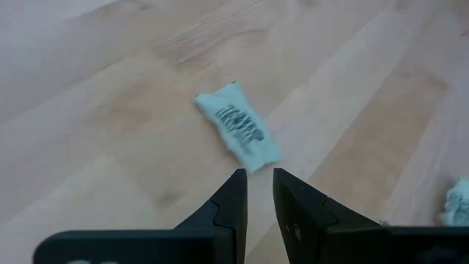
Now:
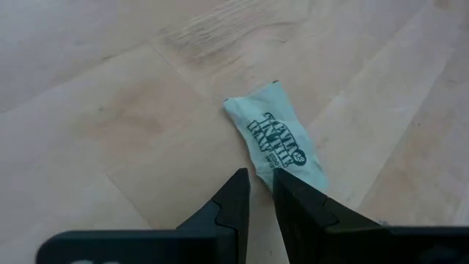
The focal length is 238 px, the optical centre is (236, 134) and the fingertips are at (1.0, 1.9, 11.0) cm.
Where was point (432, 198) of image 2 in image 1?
[376, 173]
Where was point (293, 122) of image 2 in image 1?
[249, 110]
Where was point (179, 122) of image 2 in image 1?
[162, 113]
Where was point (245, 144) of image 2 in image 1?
[215, 127]
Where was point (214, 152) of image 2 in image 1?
[189, 134]
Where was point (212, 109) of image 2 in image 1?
[188, 103]
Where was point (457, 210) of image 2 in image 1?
[397, 183]
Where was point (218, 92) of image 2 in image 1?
[193, 89]
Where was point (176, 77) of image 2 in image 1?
[161, 79]
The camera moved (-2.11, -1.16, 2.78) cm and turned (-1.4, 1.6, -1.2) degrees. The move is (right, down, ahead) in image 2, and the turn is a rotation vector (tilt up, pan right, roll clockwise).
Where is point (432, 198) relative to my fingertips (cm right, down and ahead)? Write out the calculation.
In image 1: (376, 173)
Lens distortion: small
Without the rotation = (376, 173) rotated by (1.4, -1.6, 1.2) degrees = (366, 169)
Shift in x = 366 - 432 = -66 px
Pixels from centre = 366 - 236 = 130 px
Depth = (focal length * move right - pixels from centre * move ahead) / shift = (238 * (-2.11) - 130 * 2.78) / (-66) = (-502.18 - 361.4) / (-66) = -863.58 / (-66) = 13.1 cm
Right of the camera ~ 11.0 cm
Down from the camera ~ 3.6 cm
From the fingertips = (right, down, depth) - fingertips = (11.0, 3.6, 13.1) - (1.0, 1.9, 11.0) = (10.0, 1.7, 2.1) cm
If I closed now, would that point be between the fingertips? no
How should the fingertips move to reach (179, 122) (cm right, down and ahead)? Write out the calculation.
In image 1: (162, 113)
Lens distortion: small
Without the rotation = (162, 113) rotated by (1.4, -1.6, 1.2) degrees = (155, 105)
Shift in x = 155 - 179 = -24 px
Pixels from centre = 155 - 236 = -81 px
Depth = (focal length * move right - pixels from centre * move ahead) / shift = (238 * (-2.11) - (-81) * 2.78) / (-24) = (-502.18 - (-225.18)) / (-24) = -277 / (-24) = 11.5 cm
Right of the camera = (x - centre x) * depth / focal length = (179 - 236) * 11.5 / 238 = -2.8 cm
Down from the camera = (y - centre y) * depth / focal length = (122 - 134) * 11.5 / 238 = -0.6 cm
From the fingertips = (right, down, depth) - fingertips = (-2.8, -0.6, 11.5) - (1.0, 1.9, 11.0) = (-3.8, -2.5, 0.5) cm
If I closed now, would that point be between the fingertips? no
